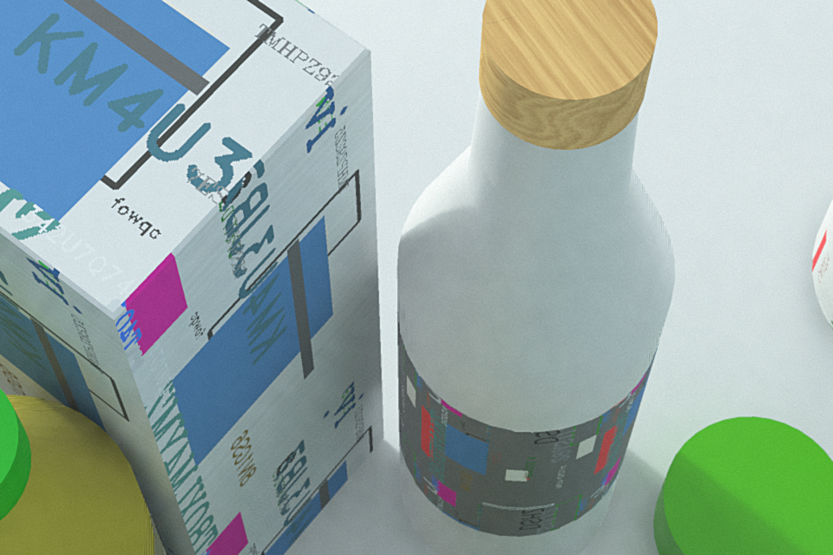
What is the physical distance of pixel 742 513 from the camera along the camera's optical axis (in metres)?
0.495

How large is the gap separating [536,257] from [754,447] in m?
0.167

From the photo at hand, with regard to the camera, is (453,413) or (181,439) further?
(453,413)

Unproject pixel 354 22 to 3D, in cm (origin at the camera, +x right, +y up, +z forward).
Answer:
(-2.0, 8.1, 59.0)

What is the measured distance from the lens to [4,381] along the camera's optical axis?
439 millimetres

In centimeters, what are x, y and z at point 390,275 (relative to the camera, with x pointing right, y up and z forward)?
(-0.8, 0.1, 55.1)

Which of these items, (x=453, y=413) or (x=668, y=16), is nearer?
(x=453, y=413)

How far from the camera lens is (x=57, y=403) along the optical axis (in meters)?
0.399

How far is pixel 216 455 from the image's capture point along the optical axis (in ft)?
1.351

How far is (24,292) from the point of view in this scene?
351mm

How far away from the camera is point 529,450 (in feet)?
1.369

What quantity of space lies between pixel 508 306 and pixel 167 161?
0.078 meters

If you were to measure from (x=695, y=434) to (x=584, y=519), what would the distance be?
0.044 metres

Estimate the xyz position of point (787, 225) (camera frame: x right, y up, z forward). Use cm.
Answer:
(11.2, 1.6, 55.9)

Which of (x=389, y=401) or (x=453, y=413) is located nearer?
(x=453, y=413)

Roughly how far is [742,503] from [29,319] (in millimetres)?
216

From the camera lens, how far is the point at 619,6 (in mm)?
317

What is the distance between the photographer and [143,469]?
15.99 inches

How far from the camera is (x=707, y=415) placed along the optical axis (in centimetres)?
53.2

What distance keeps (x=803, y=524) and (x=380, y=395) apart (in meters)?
0.118

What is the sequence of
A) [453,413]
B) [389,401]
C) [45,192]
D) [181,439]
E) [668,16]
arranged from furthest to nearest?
[668,16] > [389,401] > [453,413] > [181,439] > [45,192]

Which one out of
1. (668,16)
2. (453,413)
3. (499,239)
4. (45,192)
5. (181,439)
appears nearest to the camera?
(45,192)

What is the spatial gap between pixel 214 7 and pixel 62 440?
0.310 feet
